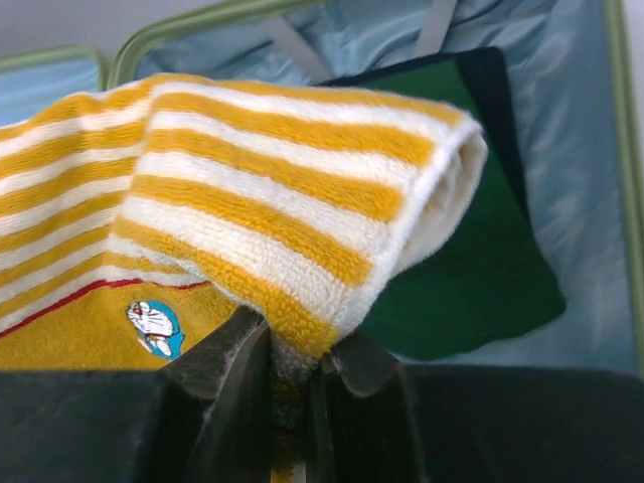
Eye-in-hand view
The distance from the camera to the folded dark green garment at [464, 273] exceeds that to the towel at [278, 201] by 21.5 cm.
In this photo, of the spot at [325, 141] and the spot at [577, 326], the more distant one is the spot at [577, 326].
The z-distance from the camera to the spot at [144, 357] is 22.6 cm.
